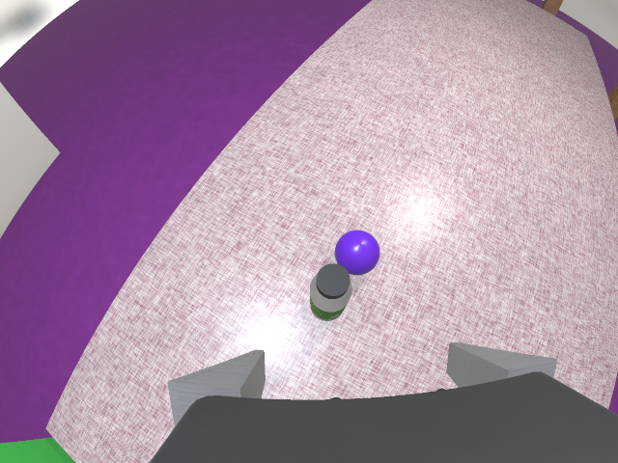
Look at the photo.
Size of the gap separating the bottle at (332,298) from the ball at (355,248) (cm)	2
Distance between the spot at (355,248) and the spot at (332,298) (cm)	9
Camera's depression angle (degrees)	66
